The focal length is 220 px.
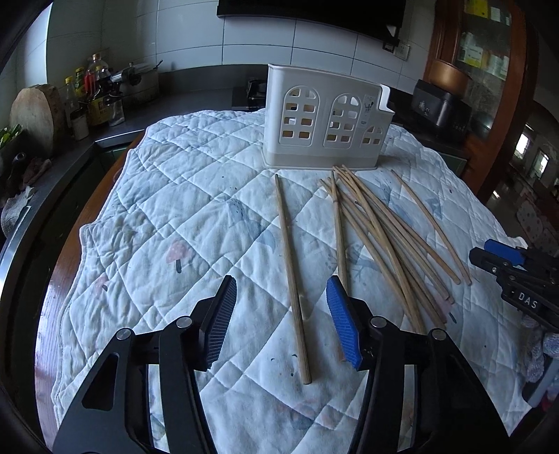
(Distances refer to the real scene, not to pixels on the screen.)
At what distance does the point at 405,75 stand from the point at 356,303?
4.595 feet

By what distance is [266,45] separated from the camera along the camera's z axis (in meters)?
0.732

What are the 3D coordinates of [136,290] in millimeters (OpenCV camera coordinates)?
(-127, 56, 151)

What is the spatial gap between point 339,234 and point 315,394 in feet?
0.484

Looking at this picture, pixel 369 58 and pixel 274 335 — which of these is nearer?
pixel 274 335

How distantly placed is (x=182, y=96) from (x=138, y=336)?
3.075 ft

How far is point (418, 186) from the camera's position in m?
0.317

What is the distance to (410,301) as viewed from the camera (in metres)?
0.157

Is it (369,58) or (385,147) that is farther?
(369,58)

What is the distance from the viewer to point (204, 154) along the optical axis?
0.316 meters

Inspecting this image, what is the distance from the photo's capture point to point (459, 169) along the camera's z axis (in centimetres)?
77.6

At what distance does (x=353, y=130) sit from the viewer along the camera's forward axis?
0.882 ft

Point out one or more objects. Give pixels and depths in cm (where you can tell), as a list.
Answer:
- white plastic utensil holder (324, 122): 25.4 cm
- dark counter (196, 101): 64.4 cm
- white quilted cloth (182, 195): 24.1 cm
- round wooden board (33, 115)

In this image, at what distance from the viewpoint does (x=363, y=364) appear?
0.197ft

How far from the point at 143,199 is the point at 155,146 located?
14.5 cm

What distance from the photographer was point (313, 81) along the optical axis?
0.210 metres

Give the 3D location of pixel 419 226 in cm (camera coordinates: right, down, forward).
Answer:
(18.2, 0.0, 24.4)
